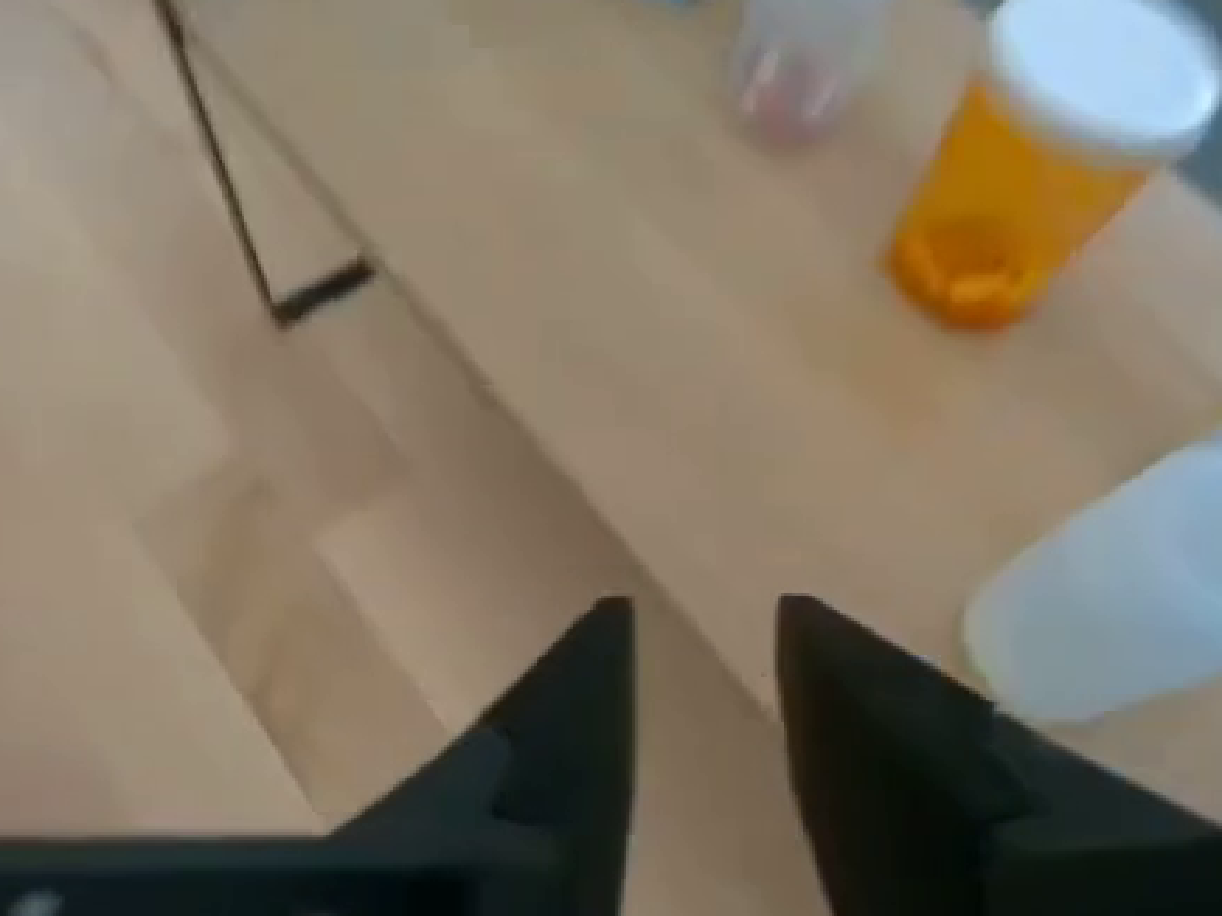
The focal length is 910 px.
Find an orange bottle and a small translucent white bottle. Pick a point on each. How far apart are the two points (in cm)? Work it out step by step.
Orange bottle: at (1096, 91), depth ≈ 16.7 cm
Small translucent white bottle: at (1184, 580), depth ≈ 13.3 cm
Difference across the image ≈ 8.7 cm
Depth difference = 16.7 - 13.3 = 3.4 cm
Distance = √(difference across the image² + depth difference²) = √(8.7² + 3.4²) = 9.3 cm
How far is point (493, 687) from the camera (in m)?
0.319
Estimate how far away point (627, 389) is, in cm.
20.6
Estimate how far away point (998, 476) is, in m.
0.206
